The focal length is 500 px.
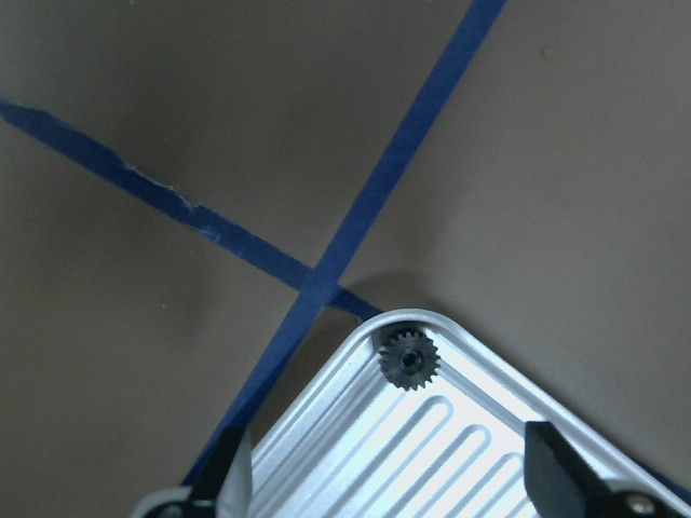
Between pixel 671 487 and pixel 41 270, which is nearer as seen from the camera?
pixel 41 270

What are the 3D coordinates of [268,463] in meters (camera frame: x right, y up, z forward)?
(-0.031, -0.080, 0.197)

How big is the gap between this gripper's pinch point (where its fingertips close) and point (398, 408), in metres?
0.04

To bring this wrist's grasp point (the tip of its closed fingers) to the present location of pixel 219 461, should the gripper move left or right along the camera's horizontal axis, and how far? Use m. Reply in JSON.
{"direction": "left", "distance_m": 0.043}

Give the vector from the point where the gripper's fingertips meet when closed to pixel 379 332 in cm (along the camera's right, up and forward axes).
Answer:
(0.0, 3.0, 2.6)

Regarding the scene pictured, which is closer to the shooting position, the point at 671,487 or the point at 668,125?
the point at 668,125

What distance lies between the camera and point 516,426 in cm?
19.9

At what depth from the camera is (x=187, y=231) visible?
7.11 inches

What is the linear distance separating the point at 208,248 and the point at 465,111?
104 millimetres

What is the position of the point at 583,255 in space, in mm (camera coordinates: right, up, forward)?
(89, 1, 190)

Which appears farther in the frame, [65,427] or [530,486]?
[65,427]

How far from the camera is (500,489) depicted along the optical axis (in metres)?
0.20

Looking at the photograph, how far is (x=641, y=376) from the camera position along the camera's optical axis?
201 mm

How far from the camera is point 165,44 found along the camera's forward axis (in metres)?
0.17

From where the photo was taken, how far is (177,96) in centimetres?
17.2

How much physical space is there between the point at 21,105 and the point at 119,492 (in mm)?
149

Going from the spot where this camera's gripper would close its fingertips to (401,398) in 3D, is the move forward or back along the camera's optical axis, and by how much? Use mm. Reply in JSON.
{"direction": "forward", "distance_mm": 35}

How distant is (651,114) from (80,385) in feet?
0.77

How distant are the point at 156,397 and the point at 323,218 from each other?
0.09 m

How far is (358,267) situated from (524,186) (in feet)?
0.22

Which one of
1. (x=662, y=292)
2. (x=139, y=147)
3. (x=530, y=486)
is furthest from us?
(x=662, y=292)

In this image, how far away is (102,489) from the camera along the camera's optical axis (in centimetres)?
19.7

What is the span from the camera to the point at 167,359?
0.620ft

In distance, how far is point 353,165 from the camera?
17.9cm

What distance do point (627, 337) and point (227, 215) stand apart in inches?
6.35

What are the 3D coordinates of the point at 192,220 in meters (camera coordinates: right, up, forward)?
(-0.056, 0.014, 0.180)

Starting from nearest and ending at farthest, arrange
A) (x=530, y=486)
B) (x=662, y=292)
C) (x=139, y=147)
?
(x=530, y=486) < (x=139, y=147) < (x=662, y=292)
